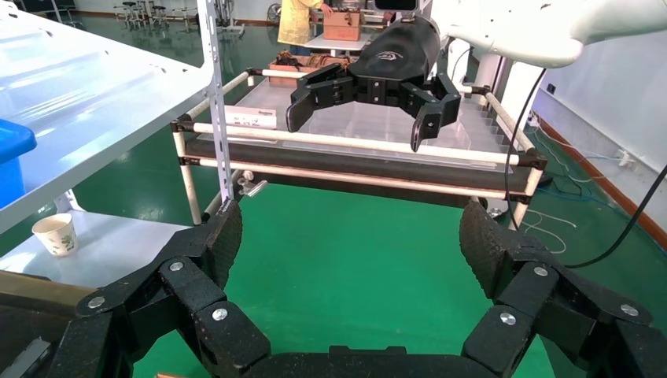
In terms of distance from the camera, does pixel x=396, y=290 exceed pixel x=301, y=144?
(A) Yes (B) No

(B)

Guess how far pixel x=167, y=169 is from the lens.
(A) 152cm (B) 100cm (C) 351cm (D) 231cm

(D)

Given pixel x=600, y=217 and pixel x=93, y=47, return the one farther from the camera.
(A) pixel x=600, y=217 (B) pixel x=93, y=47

(A)

